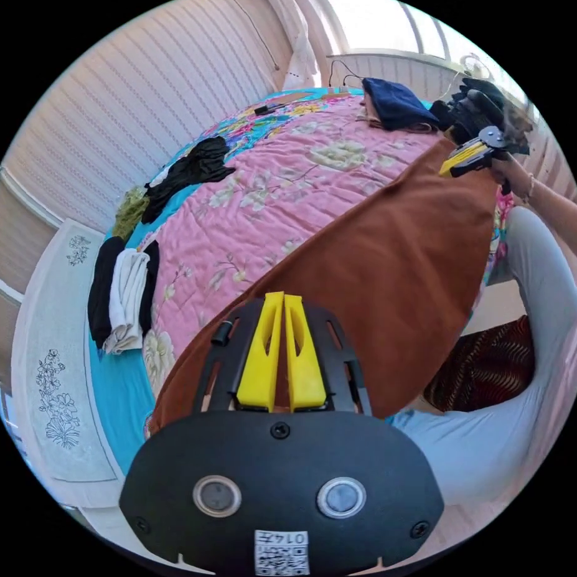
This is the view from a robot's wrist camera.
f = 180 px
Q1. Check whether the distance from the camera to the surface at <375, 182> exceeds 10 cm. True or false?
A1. True.

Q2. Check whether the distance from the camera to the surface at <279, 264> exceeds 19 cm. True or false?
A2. True.

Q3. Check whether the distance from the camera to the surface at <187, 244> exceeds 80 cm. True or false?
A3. False.

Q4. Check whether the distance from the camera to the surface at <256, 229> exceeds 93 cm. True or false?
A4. False.

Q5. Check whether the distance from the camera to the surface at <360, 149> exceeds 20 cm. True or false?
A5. True.

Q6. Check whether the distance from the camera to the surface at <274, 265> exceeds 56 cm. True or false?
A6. False.

